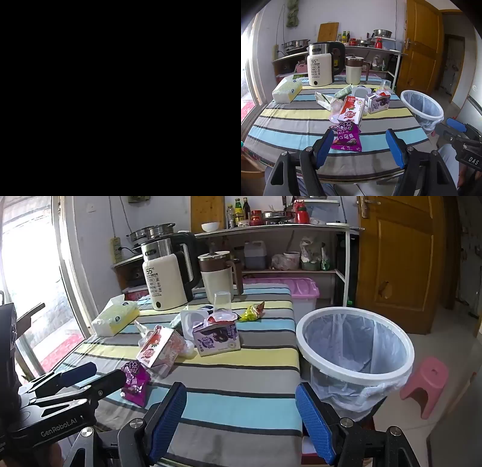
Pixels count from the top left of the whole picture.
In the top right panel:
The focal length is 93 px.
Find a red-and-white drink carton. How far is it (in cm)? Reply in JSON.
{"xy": [351, 110], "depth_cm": 21.8}
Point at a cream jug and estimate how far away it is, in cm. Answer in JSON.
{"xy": [354, 70], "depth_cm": 41.4}
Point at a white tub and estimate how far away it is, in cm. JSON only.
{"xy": [360, 92], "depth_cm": 30.2}
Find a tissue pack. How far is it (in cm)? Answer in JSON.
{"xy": [287, 91], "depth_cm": 26.9}
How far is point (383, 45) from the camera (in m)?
1.062
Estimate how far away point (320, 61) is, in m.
0.363
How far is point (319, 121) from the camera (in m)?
0.236
